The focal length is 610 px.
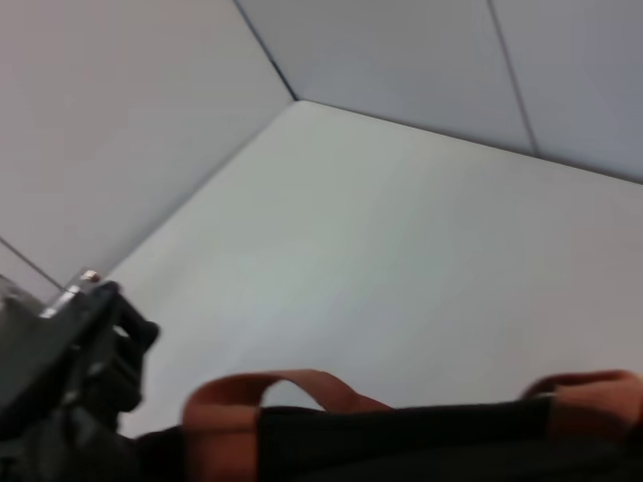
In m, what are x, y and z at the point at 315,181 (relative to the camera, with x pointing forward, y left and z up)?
(0.715, 0.015, 0.072)

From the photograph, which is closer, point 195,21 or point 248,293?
point 248,293

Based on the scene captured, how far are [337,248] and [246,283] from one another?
109mm

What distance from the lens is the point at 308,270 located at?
0.614m

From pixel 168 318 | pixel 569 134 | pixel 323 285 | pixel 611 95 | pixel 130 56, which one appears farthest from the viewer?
pixel 130 56

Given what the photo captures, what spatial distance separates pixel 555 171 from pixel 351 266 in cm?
20.5

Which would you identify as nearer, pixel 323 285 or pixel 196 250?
pixel 323 285

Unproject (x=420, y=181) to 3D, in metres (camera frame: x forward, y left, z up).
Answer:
(0.624, -0.094, 0.063)

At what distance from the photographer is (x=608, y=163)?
20.08 inches

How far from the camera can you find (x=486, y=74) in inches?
21.46

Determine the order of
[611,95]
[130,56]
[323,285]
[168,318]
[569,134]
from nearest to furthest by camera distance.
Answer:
[611,95], [569,134], [323,285], [168,318], [130,56]

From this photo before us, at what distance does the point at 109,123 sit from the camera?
763mm

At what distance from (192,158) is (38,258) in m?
0.234

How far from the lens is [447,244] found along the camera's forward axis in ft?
1.801

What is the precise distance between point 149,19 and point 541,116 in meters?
0.486

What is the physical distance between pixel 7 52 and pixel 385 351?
527 millimetres

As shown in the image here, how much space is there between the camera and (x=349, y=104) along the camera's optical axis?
78.0 cm

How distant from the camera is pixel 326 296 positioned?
578mm

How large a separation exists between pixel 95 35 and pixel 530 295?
22.44 inches

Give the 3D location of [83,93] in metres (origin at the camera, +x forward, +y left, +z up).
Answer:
(0.733, 0.292, 0.178)

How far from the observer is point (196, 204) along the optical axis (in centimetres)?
81.0

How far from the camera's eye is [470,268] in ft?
1.699

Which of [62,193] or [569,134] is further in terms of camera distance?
[62,193]
